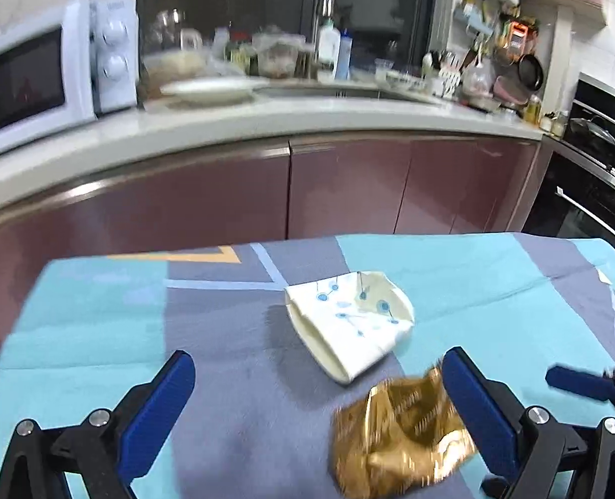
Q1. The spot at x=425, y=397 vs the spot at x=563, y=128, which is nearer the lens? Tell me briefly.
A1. The spot at x=425, y=397 is closest.

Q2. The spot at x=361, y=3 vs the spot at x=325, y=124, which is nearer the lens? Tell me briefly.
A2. The spot at x=325, y=124 is closest.

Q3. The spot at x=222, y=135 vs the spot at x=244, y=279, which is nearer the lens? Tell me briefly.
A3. The spot at x=244, y=279 is closest.

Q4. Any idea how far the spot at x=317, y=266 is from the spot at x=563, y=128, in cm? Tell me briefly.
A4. Around 201.2 cm.

